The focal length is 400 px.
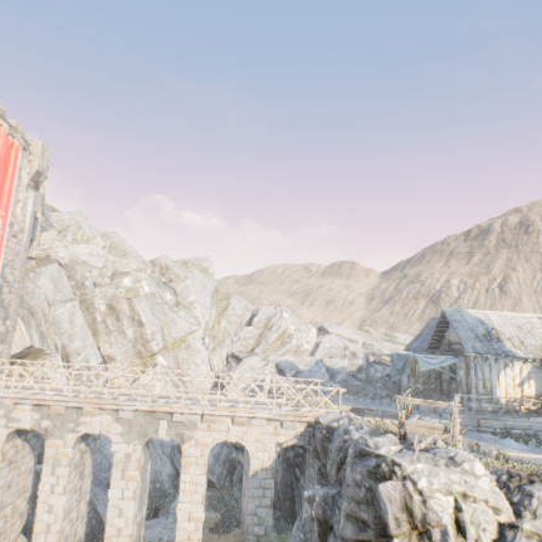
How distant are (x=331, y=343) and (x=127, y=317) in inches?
817

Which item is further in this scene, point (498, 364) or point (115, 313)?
point (115, 313)

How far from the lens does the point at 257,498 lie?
696 inches

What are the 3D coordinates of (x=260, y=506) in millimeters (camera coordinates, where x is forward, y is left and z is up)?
(17642, 529, -10270)

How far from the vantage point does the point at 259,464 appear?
17939mm

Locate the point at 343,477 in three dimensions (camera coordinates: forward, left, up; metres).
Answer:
(13.81, -2.36, -6.93)

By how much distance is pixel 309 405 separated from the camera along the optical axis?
1965 centimetres

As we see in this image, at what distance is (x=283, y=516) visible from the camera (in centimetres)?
2255

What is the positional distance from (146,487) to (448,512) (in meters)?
15.4

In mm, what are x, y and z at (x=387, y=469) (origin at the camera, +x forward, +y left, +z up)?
(11101, -3053, -5313)

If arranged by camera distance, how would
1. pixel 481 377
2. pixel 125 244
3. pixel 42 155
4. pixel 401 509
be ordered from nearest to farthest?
pixel 401 509 → pixel 42 155 → pixel 481 377 → pixel 125 244

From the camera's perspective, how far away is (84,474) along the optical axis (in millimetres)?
19139

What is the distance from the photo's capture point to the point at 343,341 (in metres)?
43.7

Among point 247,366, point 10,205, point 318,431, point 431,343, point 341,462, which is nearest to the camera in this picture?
point 341,462

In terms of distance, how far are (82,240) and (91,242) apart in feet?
2.48

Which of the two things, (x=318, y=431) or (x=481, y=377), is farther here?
(x=481, y=377)

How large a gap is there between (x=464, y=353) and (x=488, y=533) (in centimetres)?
1883

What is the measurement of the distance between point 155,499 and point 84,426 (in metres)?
11.9

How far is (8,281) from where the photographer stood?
22.4 meters

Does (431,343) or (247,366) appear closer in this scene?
(431,343)

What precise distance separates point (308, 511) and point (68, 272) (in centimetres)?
2682

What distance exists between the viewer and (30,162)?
78.2 ft

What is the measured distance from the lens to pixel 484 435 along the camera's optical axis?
1732 cm
